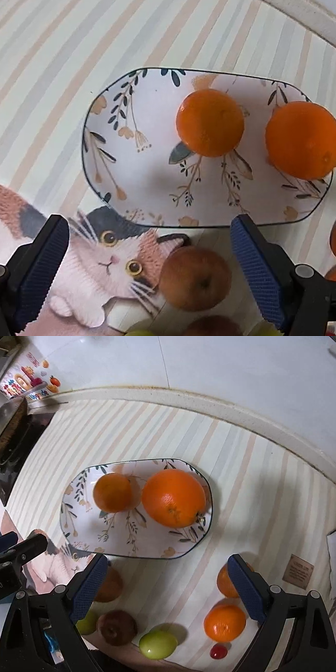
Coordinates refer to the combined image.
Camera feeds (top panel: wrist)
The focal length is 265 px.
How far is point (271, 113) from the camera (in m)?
0.285
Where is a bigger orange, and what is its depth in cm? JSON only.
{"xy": [304, 139], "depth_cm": 21.1}
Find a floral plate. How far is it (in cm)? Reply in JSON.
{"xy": [129, 164], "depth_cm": 26.4}
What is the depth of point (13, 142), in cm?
27.1
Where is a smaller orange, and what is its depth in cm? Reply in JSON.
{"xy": [209, 122], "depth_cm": 22.7}
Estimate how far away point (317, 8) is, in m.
0.294
